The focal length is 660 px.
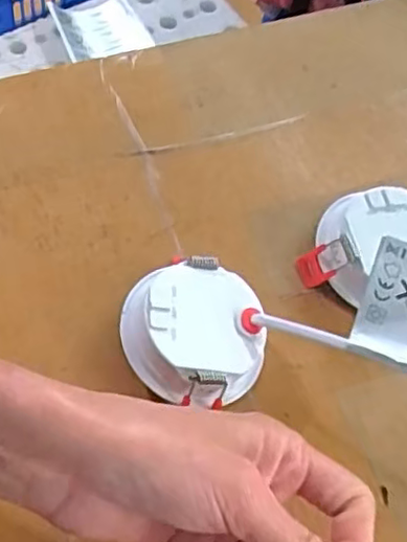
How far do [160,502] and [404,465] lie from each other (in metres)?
0.151

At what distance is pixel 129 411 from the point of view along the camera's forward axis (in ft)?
0.791

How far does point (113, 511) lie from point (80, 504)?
0.042ft

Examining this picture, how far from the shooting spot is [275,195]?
39.6cm

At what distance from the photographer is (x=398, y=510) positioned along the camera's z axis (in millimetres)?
328

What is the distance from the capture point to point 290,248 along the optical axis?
38.1 cm

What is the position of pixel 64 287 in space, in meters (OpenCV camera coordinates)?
(-0.074, 0.008, 0.345)

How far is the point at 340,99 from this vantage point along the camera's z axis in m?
0.434

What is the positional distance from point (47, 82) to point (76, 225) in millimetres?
109

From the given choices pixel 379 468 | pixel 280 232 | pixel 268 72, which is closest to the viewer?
pixel 379 468

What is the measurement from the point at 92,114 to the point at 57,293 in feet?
0.402

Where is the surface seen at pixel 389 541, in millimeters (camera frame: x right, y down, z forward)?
(79, 117, 321)

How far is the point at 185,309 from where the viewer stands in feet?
1.051

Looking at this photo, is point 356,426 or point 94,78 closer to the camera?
point 356,426

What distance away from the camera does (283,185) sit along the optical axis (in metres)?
0.400

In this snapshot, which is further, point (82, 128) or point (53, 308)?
point (82, 128)

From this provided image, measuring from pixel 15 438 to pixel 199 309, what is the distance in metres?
0.114

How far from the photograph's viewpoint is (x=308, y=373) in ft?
1.150

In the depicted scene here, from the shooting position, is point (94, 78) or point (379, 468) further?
point (94, 78)

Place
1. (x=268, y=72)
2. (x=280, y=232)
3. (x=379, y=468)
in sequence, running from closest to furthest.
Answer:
(x=379, y=468)
(x=280, y=232)
(x=268, y=72)

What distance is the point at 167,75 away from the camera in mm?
419

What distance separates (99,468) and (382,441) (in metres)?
0.162

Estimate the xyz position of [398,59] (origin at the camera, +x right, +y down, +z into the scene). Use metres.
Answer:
(0.131, -0.145, 0.457)
